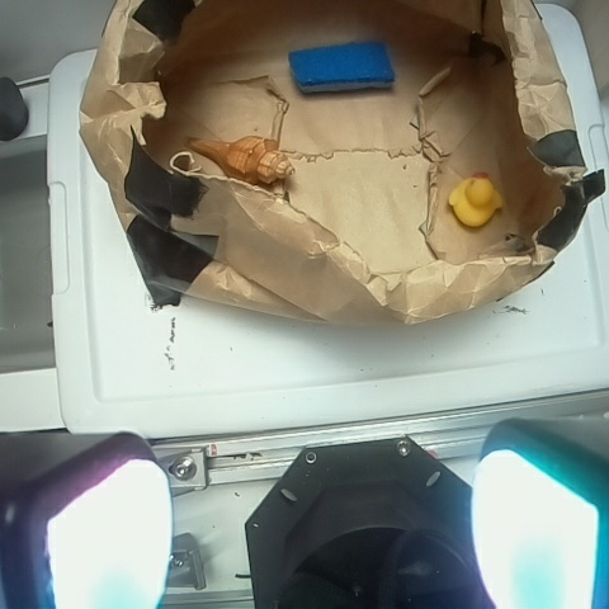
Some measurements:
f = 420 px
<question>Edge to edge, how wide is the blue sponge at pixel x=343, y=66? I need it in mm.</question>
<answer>32 mm</answer>
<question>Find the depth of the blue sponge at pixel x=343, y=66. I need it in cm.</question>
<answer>28.3 cm</answer>
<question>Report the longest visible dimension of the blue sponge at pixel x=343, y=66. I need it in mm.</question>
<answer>69 mm</answer>
